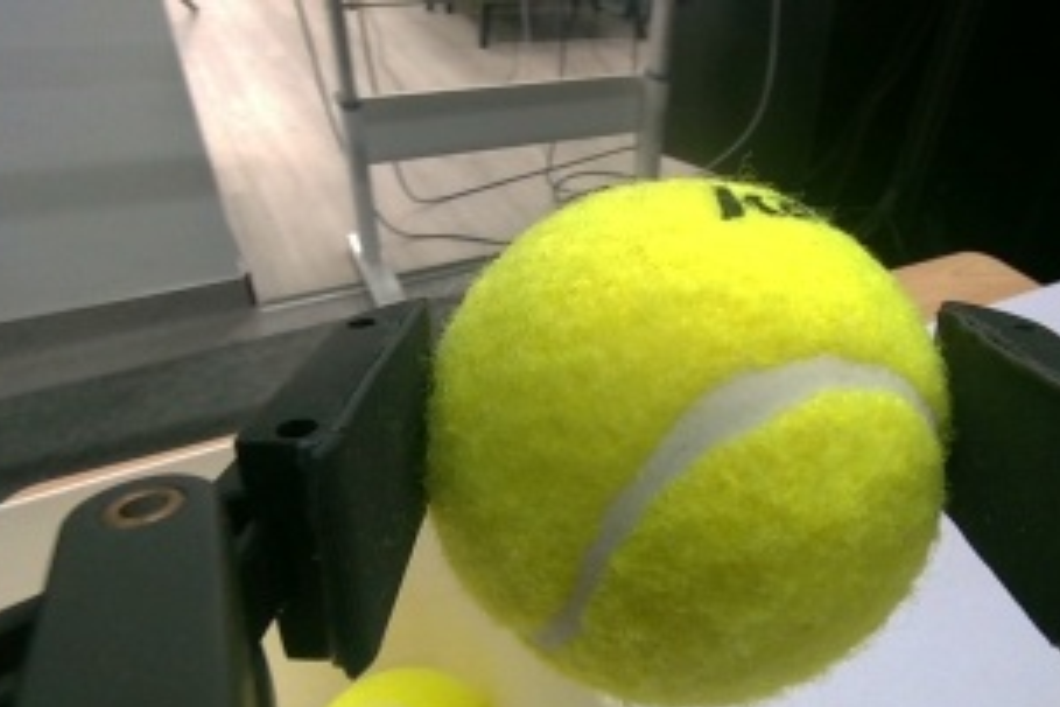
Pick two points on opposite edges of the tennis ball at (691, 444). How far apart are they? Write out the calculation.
Actual span ≈ 5.4 cm
Edge pixels: (432, 444), (942, 444)
Span in pixels = 942 - 432 = 510 px
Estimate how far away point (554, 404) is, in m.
0.069
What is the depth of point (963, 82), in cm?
145.0
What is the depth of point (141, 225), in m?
1.432
